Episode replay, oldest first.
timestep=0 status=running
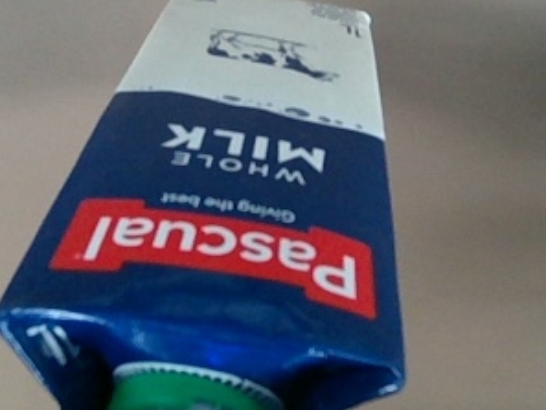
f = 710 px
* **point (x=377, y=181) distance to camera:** 15.0 cm
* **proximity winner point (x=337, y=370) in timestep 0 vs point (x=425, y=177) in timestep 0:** point (x=337, y=370) in timestep 0
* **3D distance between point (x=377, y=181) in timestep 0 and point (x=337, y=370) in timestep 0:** 4.9 cm
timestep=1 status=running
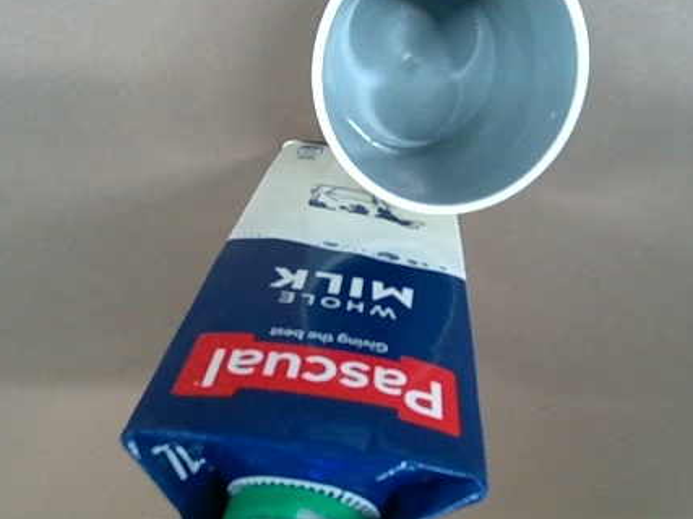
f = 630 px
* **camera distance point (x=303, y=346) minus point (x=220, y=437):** 2.2 cm
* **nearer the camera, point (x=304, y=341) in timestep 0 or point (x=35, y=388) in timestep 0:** point (x=304, y=341) in timestep 0
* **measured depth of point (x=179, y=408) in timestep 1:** 10.9 cm
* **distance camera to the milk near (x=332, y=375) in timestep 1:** 11.8 cm
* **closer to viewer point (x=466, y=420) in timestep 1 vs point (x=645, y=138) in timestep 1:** point (x=466, y=420) in timestep 1
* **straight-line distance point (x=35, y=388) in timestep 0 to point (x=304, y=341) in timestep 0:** 53.0 cm
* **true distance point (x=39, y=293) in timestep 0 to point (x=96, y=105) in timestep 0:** 37.1 cm
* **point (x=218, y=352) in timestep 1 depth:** 12.2 cm
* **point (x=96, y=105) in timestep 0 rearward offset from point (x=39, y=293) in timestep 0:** 35.3 cm
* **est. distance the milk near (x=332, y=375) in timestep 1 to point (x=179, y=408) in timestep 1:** 2.8 cm
